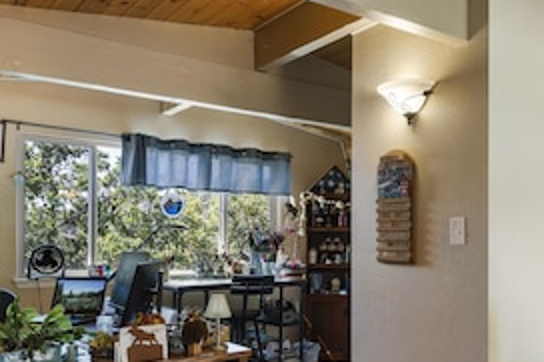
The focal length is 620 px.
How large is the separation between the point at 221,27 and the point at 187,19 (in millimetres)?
307

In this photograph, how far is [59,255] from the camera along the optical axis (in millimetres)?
4962

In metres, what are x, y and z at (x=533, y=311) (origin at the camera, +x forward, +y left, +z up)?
(2.68, -1.20, -0.60)

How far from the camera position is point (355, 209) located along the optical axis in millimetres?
3366

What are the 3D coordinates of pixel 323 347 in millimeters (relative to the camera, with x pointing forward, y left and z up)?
(5602, -479, -1538)

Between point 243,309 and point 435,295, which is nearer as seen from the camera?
point 435,295

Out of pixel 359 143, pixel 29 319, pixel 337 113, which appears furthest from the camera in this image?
pixel 337 113

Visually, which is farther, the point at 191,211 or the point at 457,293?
the point at 191,211

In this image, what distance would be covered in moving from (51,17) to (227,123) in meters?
2.39

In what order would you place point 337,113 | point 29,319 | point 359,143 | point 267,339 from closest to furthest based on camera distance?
point 29,319
point 359,143
point 337,113
point 267,339

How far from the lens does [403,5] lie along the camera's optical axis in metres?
2.60

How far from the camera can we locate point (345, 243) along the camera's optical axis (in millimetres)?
5777

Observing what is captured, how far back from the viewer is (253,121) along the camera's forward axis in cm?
614

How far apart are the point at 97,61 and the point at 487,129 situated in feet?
7.70

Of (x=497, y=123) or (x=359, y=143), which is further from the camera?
(x=359, y=143)

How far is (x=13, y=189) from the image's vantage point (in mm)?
5010

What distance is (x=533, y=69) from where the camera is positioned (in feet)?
9.22

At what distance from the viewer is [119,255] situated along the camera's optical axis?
542 cm

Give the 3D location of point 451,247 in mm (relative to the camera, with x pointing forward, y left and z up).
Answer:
(2749, -825, -303)

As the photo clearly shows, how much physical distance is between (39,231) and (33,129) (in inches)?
30.8

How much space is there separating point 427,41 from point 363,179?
31.1 inches

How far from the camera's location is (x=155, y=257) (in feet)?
18.3

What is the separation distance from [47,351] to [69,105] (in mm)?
3171
